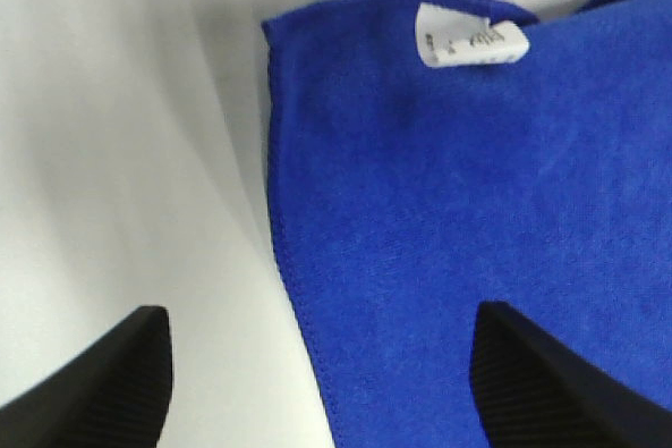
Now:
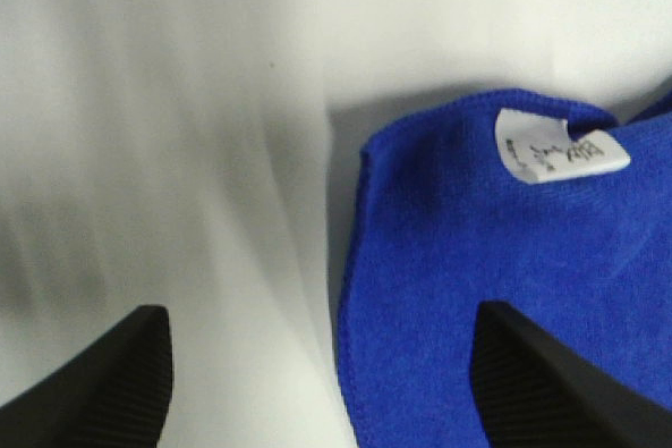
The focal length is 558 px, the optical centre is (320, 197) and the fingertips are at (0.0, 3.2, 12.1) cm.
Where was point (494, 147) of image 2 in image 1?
[413, 40]
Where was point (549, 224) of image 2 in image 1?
[466, 116]
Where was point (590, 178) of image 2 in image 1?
[498, 67]
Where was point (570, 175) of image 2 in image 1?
[471, 58]
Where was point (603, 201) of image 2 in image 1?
[515, 92]
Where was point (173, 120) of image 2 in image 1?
[107, 11]
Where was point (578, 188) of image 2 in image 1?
[490, 79]
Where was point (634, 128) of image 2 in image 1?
[549, 24]
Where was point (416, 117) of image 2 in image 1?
[330, 3]
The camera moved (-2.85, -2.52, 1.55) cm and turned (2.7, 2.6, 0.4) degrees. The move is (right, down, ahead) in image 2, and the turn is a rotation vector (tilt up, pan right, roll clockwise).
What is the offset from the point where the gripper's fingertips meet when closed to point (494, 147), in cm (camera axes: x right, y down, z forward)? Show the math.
Same point in image 1: (413, 40)
Lens distortion: small
With the camera's turn undone = (413, 40) rotated by (-2.7, -2.6, -0.4) degrees = (385, 68)
Shift in x = 385 - 494 = -109 px
Pixels from centre = 385 - 320 = 65 px
Depth = (focal length * move right - pixels from centre * move ahead) / shift = (558 * (-2.85) - 65 * 1.55) / (-109) = (-1590.3 - 100.75) / (-109) = -1691.05 / (-109) = 15.5 cm
Right of the camera = (x - centre x) * depth / focal length = (494 - 320) * 15.5 / 558 = 4.8 cm
Down from the camera = (y - centre y) * depth / focal length = (147 - 197) * 15.5 / 558 = -1.4 cm
Offset = (right, down, depth) - fingertips = (4.8, -1.4, 15.5) - (0.0, 3.2, 12.1) = (4.8, -4.6, 3.4) cm
Would closing now pinch that exact spot? no
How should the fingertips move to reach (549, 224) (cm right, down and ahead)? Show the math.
Same point in image 1: (466, 116)
Lens distortion: small
With the camera's turn undone = (466, 116) rotated by (-2.7, -2.6, -0.4) degrees = (438, 142)
Shift in x = 438 - 549 = -111 px
Pixels from centre = 438 - 320 = 118 px
Depth = (focal length * move right - pixels from centre * move ahead) / shift = (558 * (-2.85) - 118 * 1.55) / (-111) = (-1590.3 - 182.9) / (-111) = -1773.2 / (-111) = 16.0 cm
Right of the camera = (x - centre x) * depth / focal length = (549 - 320) * 16.0 / 558 = 6.6 cm
Down from the camera = (y - centre y) * depth / focal length = (224 - 197) * 16.0 / 558 = 0.8 cm
Offset = (right, down, depth) - fingertips = (6.6, 0.8, 16.0) - (0.0, 3.2, 12.1) = (6.6, -2.4, 3.9) cm
Would closing now pinch that exact spot? no
